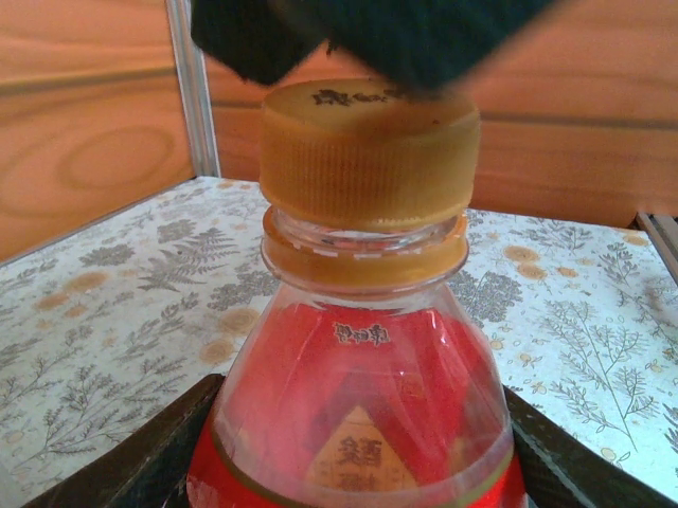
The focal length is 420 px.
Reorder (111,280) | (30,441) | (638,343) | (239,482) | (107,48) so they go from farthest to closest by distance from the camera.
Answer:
1. (107,48)
2. (111,280)
3. (638,343)
4. (30,441)
5. (239,482)

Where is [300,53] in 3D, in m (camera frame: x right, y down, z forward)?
(-0.007, -0.035, 0.072)

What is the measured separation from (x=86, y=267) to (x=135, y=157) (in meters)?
0.28

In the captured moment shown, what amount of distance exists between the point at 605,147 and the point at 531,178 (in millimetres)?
99

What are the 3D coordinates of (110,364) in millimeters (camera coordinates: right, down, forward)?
(-184, 90, 329)

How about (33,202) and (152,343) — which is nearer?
(152,343)

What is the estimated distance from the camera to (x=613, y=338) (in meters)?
0.35

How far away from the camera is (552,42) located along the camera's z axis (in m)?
0.53

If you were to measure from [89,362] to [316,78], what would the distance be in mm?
524

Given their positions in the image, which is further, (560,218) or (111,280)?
(560,218)

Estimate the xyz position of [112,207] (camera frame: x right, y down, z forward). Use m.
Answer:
(-0.365, -0.073, 0.661)

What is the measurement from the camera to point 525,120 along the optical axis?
1.888ft

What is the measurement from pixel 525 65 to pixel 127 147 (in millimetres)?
610

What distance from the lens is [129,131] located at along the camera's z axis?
66.5 centimetres

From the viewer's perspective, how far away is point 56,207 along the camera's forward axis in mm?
577

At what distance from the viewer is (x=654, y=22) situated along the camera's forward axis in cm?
48.3

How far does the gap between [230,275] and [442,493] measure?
0.41 meters

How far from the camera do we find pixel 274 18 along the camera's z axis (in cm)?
6.8

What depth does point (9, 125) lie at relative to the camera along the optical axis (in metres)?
0.51

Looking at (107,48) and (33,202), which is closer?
(33,202)

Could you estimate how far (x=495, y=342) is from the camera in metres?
0.35

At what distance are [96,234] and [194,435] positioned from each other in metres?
0.56

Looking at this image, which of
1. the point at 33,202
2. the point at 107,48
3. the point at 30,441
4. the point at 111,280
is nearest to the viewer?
the point at 30,441
